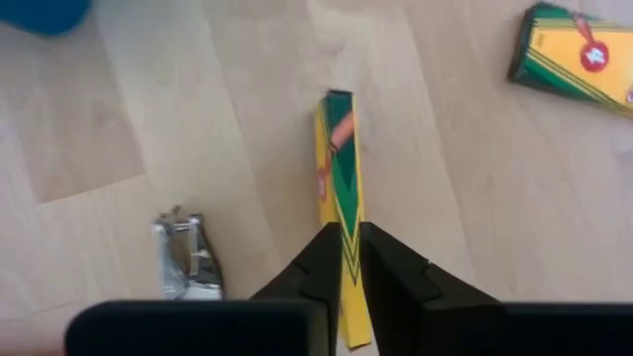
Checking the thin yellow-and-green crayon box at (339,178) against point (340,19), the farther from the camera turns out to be point (340,19).
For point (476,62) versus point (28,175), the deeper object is point (476,62).
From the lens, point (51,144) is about 143 millimetres away.
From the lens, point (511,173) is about 170 millimetres away.
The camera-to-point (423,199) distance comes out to 165 millimetres.
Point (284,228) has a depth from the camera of 157 millimetres.
